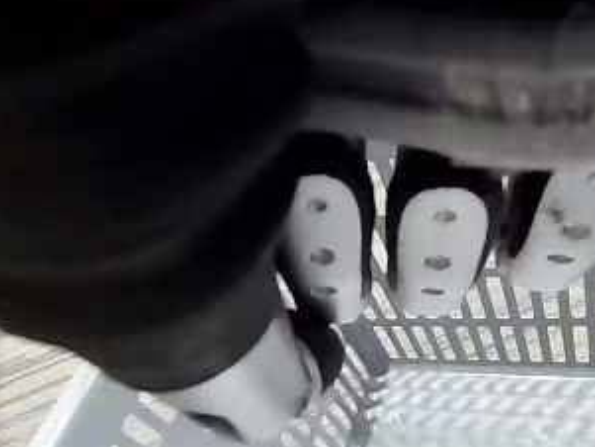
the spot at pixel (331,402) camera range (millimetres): 339
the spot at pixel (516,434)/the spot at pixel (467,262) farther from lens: spot at pixel (516,434)
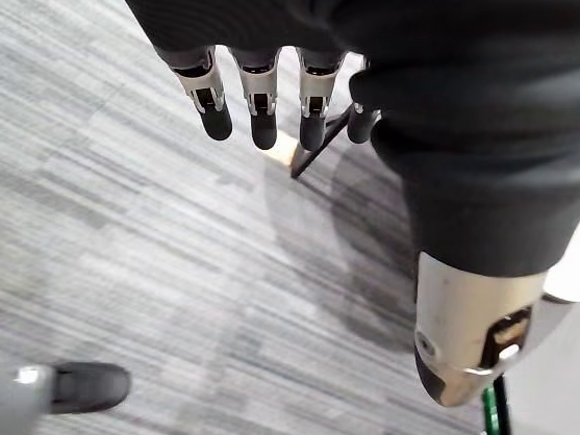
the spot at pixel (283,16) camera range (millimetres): 76
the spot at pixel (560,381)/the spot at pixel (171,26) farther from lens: spot at pixel (560,381)
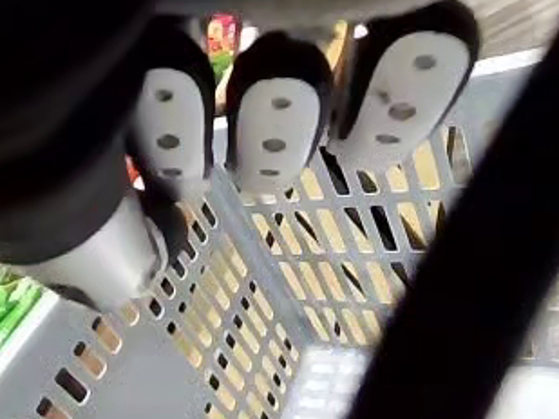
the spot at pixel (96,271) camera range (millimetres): 96
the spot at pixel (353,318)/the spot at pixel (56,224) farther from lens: spot at pixel (353,318)
